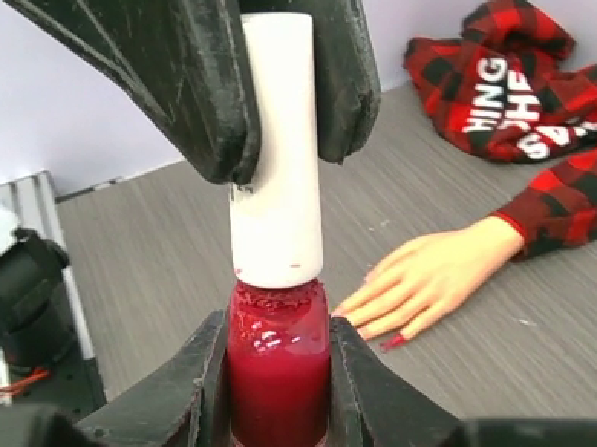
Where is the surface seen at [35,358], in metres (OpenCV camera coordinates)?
(-0.239, 0.124, 0.536)

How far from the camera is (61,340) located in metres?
0.55

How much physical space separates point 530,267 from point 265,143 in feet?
1.82

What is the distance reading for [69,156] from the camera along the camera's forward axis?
809 mm

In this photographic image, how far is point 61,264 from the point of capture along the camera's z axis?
51.8cm

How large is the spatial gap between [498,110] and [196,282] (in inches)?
16.63

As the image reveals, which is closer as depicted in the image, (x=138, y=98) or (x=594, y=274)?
(x=138, y=98)

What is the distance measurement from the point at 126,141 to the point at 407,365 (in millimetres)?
510

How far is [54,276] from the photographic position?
1.645ft

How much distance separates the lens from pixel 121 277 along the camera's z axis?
25.30 inches

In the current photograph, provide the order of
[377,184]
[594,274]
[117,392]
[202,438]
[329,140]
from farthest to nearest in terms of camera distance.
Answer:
1. [377,184]
2. [594,274]
3. [117,392]
4. [329,140]
5. [202,438]

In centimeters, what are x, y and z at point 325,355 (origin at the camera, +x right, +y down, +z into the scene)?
(0.5, 2.5, 11.3)

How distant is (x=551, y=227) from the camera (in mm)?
584

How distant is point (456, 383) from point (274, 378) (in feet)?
1.43

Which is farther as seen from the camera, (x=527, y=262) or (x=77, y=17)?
(x=527, y=262)

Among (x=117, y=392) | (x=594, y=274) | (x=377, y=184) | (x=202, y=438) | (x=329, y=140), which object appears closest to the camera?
(x=202, y=438)

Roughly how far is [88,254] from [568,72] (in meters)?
0.69

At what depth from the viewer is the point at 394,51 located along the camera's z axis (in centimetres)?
93.2

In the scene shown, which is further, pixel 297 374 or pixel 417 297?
pixel 417 297

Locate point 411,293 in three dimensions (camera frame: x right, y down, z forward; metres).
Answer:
(0.105, 0.065, 0.557)

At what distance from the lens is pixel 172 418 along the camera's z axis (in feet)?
0.26

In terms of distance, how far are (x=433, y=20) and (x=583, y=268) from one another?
49.3cm

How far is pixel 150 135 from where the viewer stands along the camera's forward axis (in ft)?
2.75
